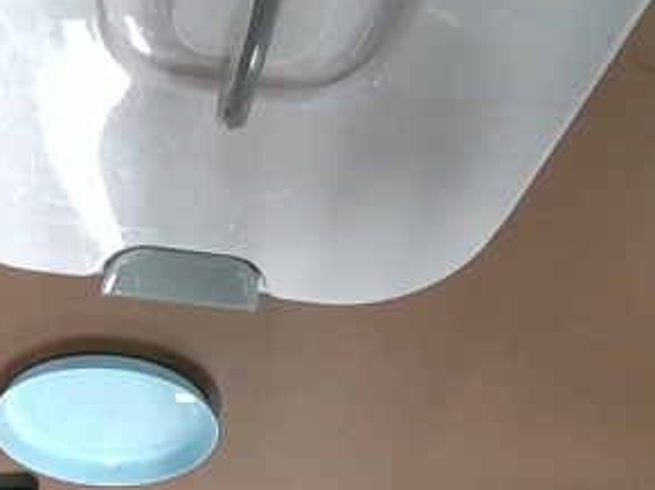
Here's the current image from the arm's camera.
[request] Relative to the camera, is the point at (467,466) nearer than the point at (133,21)? Answer yes or no.
[reply] no
[request] Given the point at (377,347) and the point at (584,419), return the one closer to the camera.
[reply] point at (377,347)
[request] Which is further into the scene, the point at (102,180) or the point at (136,423)?
[reply] point at (136,423)
[request] Distance from the point at (163,129) to the point at (584,419)? (in cm) Roughly is fine. Number only.
[reply] 56
[request] In this picture, how far from the camera is the point at (163,129)? (in cm) Roughly is fine. Number only.
[reply] 29
